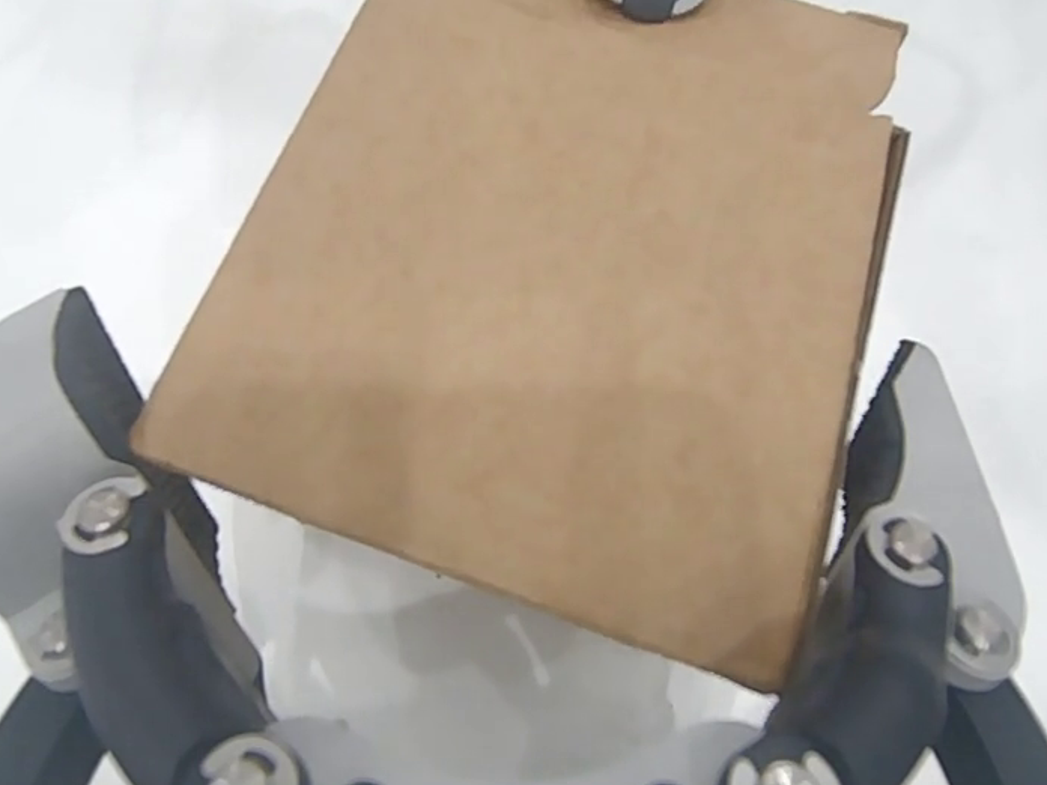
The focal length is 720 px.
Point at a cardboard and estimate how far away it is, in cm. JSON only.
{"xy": [537, 309], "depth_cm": 9.3}
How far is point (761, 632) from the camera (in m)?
0.080
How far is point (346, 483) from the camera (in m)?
0.084
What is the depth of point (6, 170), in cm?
19.0
